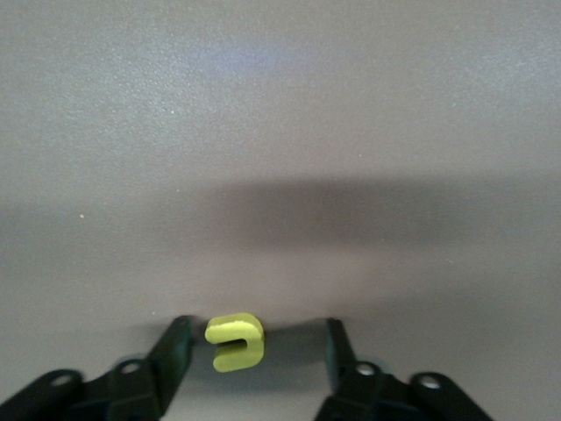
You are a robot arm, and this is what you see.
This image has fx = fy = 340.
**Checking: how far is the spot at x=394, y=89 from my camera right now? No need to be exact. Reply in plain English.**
5 inches.

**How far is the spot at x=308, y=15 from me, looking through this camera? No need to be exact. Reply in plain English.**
I'd estimate 5 inches.

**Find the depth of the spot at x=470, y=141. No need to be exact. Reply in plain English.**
About 6 inches.

